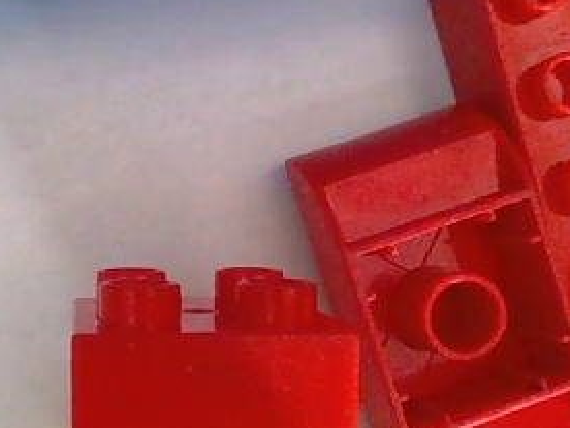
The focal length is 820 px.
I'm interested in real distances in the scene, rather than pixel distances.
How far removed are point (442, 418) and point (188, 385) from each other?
53mm

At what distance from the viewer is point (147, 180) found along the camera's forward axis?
0.457 ft

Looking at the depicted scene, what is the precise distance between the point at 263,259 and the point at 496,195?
0.040m

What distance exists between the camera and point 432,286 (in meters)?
0.125

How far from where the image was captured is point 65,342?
13.5 cm

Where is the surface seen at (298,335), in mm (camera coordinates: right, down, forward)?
(1, 13, 88)

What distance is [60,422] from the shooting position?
135mm

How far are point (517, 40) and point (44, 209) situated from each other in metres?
0.081

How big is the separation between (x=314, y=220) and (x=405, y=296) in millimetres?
19

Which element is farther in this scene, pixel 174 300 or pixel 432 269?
pixel 432 269

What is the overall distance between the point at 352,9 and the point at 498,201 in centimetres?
4.5

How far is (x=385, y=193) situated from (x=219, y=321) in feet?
0.147

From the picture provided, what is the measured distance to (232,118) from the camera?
0.143m

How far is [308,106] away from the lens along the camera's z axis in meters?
0.145

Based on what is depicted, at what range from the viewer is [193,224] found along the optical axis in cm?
14.0

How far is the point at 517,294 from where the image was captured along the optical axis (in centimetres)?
13.0

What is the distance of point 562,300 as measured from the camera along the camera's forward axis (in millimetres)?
127

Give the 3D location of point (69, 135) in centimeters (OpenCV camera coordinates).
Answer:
(-3.7, -1.3, 13.7)

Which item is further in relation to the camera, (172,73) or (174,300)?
(172,73)

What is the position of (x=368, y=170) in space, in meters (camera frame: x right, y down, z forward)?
(0.013, -0.006, 0.128)
